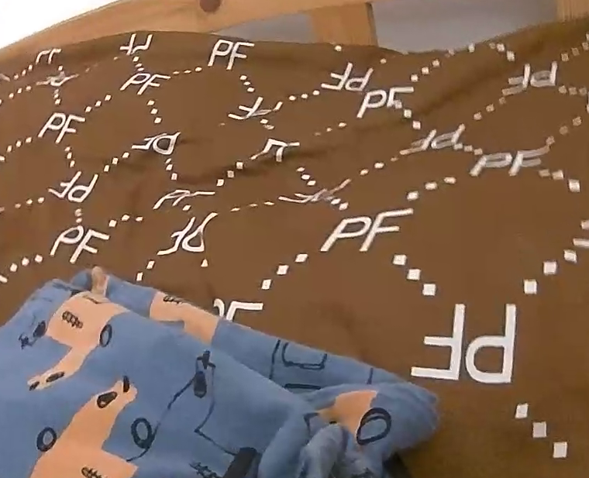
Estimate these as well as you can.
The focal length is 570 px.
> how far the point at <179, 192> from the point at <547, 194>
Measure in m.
0.233 m
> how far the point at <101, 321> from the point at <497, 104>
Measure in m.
0.243 m
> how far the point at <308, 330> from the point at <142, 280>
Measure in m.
0.112 m
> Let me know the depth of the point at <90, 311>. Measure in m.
0.228 m
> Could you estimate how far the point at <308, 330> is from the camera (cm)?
20.3 cm
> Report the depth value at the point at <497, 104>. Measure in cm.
31.7 cm
